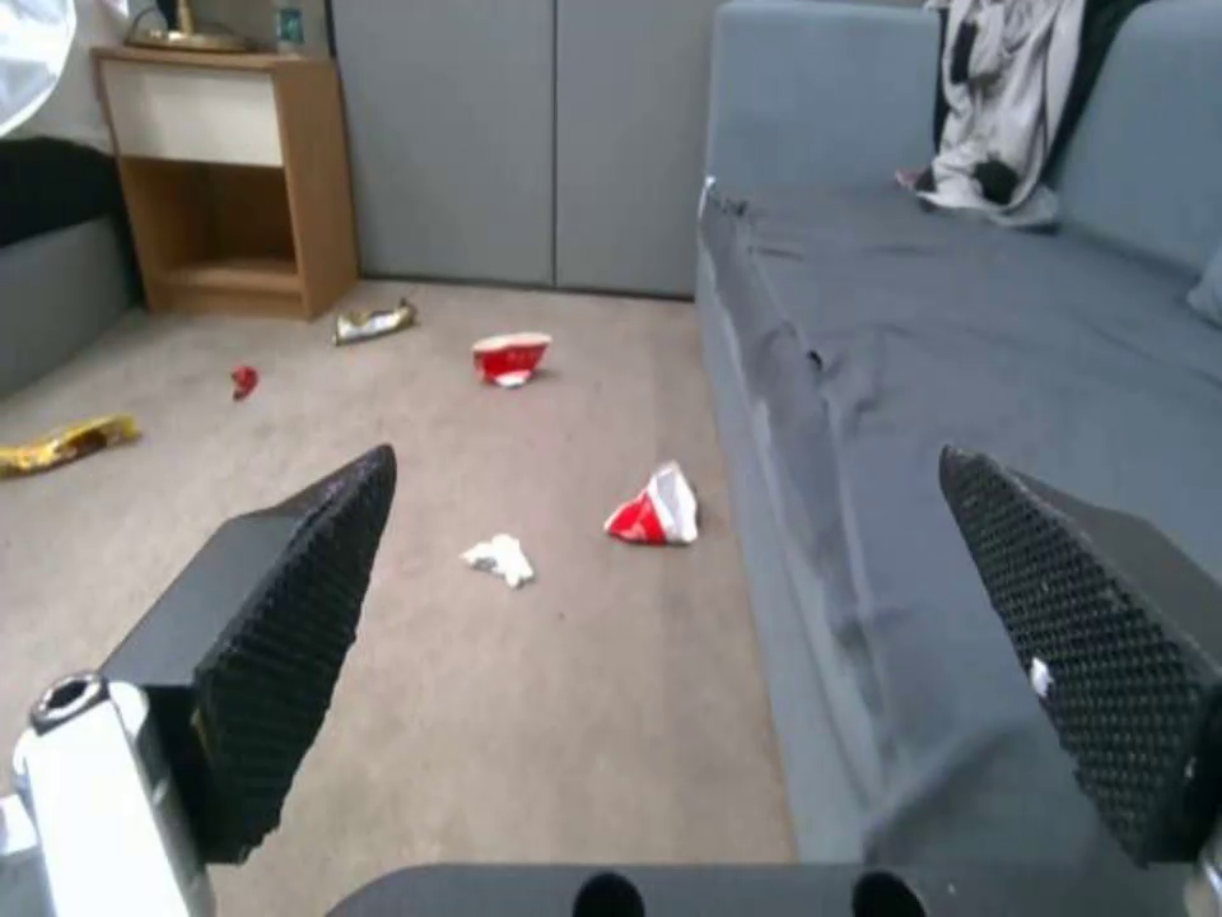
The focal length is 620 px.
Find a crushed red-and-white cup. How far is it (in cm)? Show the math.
Pixel: (660, 517)
Edge pixels: (639, 494), (685, 543)
Size in the image = sqrt((685 - 639)**2 + (543 - 494)**2) = 67 px
Actual size ~ 9.4 cm
Distance from the camera = focal length * actual size / size in the image = 620 * 9.4 / 67 = 87.0 cm
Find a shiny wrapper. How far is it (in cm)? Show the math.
Pixel: (358, 326)
Edge pixels: (335, 330), (415, 313)
Size in the image = sqrt((415 - 335)**2 + (330 - 313)**2) = 82 px
Actual size ~ 18.4 cm
Distance from the camera = focal length * actual size / size in the image = 620 * 18.4 / 82 = 139.1 cm
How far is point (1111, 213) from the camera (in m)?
1.00
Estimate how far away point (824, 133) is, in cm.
139.1
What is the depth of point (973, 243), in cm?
95.9
